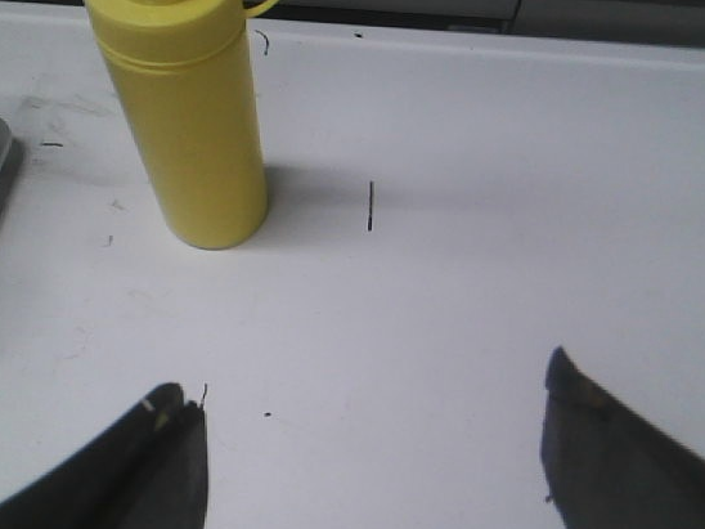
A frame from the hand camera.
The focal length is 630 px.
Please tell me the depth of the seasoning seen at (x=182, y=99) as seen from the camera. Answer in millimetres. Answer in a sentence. The seasoning seen at (x=182, y=99) appears at a camera distance of 261 millimetres.
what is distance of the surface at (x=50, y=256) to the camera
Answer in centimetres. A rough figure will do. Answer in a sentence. The surface at (x=50, y=256) has a depth from the camera of 37 centimetres.
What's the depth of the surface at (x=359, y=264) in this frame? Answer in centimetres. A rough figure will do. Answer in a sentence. The estimated depth of the surface at (x=359, y=264) from the camera is 38 centimetres.
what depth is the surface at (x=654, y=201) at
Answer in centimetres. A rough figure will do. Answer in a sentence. In camera coordinates, the surface at (x=654, y=201) has a depth of 41 centimetres.
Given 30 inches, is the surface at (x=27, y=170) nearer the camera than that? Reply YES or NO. YES
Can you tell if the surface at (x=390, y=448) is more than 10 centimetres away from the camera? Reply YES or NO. YES
